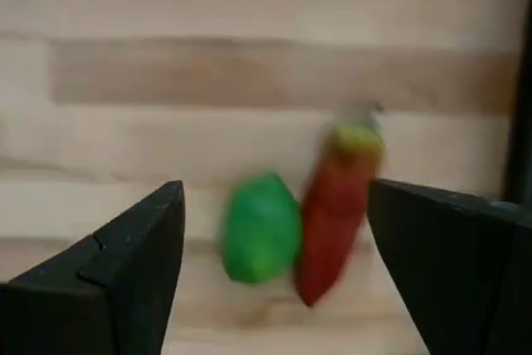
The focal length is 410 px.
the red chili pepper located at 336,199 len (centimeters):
12
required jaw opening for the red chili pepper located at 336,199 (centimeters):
4
